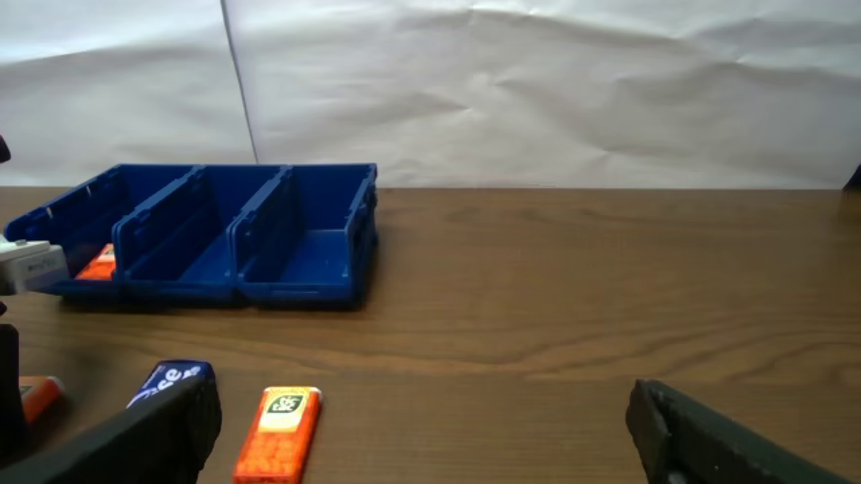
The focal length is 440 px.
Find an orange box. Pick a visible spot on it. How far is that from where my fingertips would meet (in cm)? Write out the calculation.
Where the fingertips would meet: at (429, 381), depth ≈ 9.9 cm
Orange box: at (273, 455), depth ≈ 25.2 cm
Forward = object depth - fingertip depth = 25.2 - 9.9 = 15.3 cm
Right of the fingertips ≈ -8.9 cm
Down from the fingertips ≈ 9.0 cm
Straight-line distance = √(forward² + right² + down²) = √(15.3² + (-8.9)² + 9.0²) = 19.9 cm
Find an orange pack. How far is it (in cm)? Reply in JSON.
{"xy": [100, 268], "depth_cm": 41.8}
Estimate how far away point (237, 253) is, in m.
0.35
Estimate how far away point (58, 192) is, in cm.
62.7
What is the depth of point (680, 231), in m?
0.51
